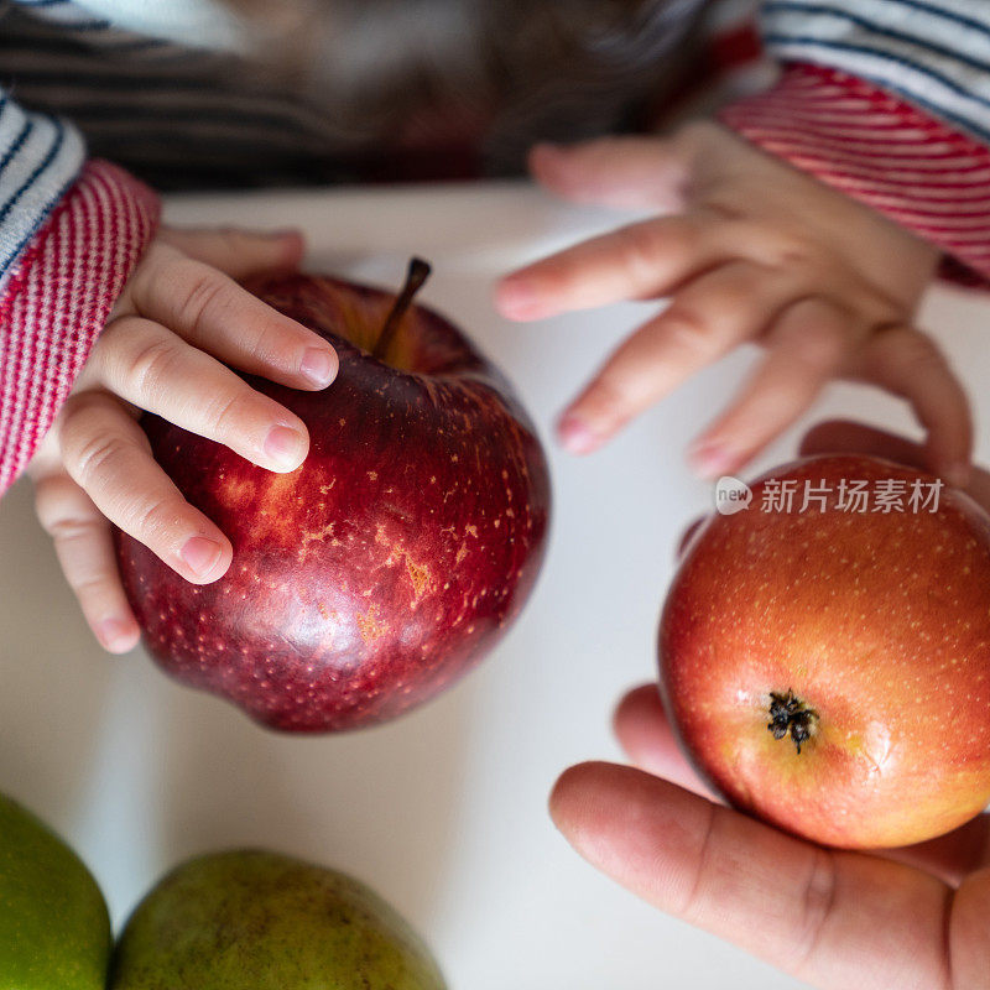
(1) Which is nearer to us in this shot, the surface at 495,256 or the surface at 189,636? Reply in plain English.
Solution: I'd say the surface at 189,636.
(2) The surface at 240,331 and the surface at 902,170: which one is nearer to the camera? Reply in plain English.
Solution: That would be the surface at 240,331.
(3) Give me the direct distance from the surface at 240,331 to the dark red apple near 355,526. Reply in plain English.
Solution: Around 4.1 cm.
